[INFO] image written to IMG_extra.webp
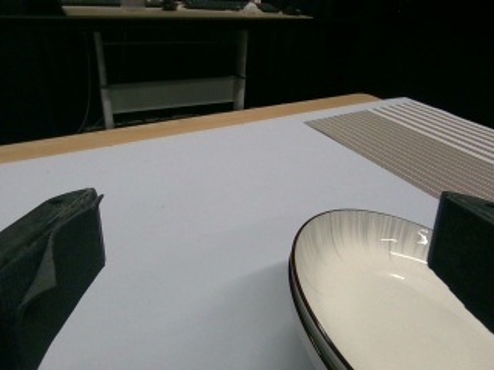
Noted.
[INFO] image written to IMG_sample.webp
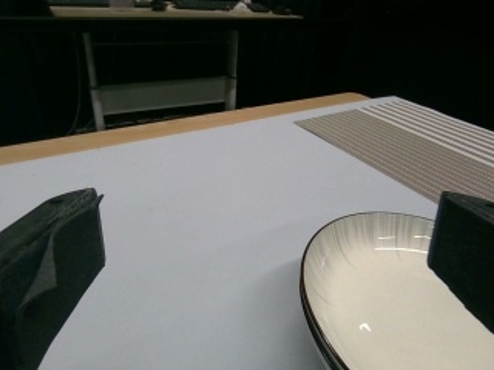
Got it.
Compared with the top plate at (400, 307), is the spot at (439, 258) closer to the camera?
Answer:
yep
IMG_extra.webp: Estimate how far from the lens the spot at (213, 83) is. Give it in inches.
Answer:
around 71.4 in
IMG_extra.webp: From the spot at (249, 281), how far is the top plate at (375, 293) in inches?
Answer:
around 3.7 in
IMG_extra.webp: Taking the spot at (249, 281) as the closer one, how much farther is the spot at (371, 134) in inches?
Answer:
around 10.3 in
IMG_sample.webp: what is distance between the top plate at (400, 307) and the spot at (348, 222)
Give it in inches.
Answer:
around 2.7 in
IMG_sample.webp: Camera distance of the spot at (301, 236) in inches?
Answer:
around 12.3 in
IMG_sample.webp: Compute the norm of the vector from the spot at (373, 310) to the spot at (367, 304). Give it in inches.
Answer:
around 0.2 in
